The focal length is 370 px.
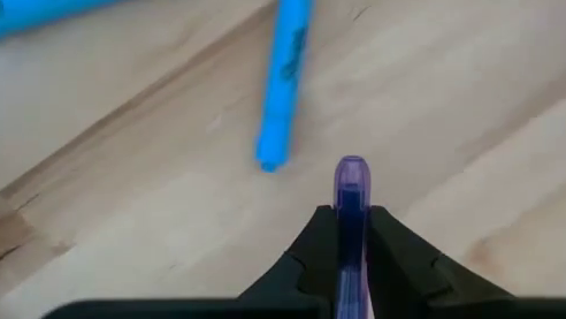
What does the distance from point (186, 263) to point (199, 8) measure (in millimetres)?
142

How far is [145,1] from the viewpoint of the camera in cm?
20.1

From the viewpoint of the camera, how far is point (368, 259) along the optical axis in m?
0.092

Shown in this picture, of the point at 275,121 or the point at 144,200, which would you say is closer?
the point at 275,121

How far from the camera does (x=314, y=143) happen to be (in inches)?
8.40

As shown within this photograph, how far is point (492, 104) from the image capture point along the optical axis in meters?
0.211

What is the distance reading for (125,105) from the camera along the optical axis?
20.9cm

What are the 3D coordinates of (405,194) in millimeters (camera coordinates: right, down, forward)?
(74, 21, 218)

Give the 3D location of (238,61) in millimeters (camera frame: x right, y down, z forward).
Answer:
(-24, -53, 206)

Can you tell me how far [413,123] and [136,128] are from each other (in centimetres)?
15.6

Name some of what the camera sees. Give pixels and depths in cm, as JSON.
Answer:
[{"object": "markers", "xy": [289, 55], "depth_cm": 18.8}]

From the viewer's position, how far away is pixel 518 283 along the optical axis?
0.228 metres

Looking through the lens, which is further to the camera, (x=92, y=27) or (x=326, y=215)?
(x=92, y=27)

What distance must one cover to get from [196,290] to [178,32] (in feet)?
0.480

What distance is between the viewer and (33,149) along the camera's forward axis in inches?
8.32

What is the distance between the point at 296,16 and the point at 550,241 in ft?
0.694

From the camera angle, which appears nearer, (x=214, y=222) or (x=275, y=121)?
(x=275, y=121)

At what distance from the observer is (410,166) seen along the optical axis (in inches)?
8.50
